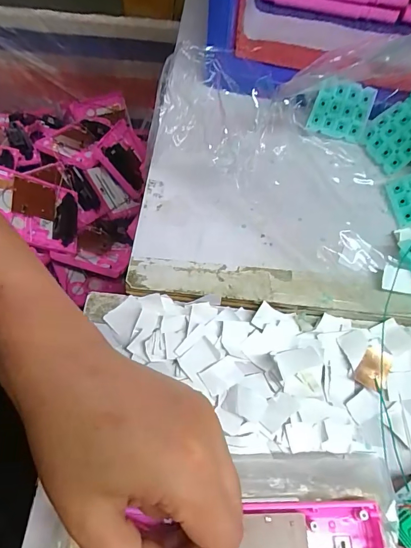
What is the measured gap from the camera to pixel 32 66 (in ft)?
3.315

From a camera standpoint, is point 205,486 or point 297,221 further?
point 297,221

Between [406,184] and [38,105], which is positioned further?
[38,105]

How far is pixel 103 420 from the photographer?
161mm

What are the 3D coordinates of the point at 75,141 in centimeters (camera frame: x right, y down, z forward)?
(-28.9, -29.4, 86.0)

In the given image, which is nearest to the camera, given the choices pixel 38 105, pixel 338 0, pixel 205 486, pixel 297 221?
pixel 205 486

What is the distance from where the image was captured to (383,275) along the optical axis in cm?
30.5

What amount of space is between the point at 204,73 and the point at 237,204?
0.108 meters

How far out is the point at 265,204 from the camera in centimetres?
34.4

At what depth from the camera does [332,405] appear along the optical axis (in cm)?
26.9

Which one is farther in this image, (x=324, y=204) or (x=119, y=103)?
(x=119, y=103)

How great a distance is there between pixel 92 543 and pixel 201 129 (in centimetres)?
27.1

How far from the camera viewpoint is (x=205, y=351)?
28.5 centimetres

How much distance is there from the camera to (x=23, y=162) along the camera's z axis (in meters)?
0.748

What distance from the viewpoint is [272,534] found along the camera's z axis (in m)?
0.212

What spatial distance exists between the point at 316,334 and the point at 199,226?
132 millimetres

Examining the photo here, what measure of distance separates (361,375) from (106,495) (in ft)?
0.653

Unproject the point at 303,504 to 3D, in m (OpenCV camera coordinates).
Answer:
(0.055, 0.129, 0.214)

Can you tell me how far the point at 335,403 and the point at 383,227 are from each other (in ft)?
0.542

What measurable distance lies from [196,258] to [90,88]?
0.920 m

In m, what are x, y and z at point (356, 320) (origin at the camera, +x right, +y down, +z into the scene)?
(0.121, 0.037, 0.310)

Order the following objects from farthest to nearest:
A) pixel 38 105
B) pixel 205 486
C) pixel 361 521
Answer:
pixel 38 105, pixel 361 521, pixel 205 486

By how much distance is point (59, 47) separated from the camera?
96.0cm
